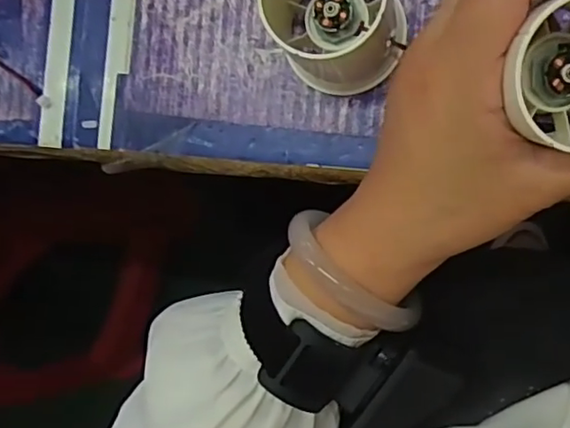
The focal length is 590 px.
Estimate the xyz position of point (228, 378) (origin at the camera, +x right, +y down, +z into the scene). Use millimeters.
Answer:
(-22, 70, 258)

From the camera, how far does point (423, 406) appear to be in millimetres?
261

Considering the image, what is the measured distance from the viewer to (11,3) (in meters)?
0.32

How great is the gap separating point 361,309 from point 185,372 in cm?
8.5

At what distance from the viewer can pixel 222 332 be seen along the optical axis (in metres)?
0.26

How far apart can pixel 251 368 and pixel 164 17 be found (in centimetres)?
17.1

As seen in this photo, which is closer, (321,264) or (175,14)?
(321,264)

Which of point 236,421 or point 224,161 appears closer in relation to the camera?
point 236,421

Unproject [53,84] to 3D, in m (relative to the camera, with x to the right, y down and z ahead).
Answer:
(-0.112, -0.064, 0.311)

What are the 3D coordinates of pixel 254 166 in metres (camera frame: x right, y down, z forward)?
(-0.013, -0.023, 0.285)

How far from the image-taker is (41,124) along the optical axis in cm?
31.3

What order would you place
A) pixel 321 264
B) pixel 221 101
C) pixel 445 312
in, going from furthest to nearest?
pixel 445 312 > pixel 221 101 > pixel 321 264

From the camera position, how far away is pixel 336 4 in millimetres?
239

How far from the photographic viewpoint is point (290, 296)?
0.25 m

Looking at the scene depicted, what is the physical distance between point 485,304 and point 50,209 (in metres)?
0.65

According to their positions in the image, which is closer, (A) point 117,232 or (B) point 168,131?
(B) point 168,131

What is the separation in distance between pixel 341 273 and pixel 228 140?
91 millimetres

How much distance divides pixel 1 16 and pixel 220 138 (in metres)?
0.13

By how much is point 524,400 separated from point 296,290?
132 mm

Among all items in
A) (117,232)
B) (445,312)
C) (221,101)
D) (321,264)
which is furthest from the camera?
(117,232)

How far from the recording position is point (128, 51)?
0.30 metres

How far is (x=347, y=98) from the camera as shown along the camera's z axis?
270 millimetres

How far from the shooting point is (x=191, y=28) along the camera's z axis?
0.950ft
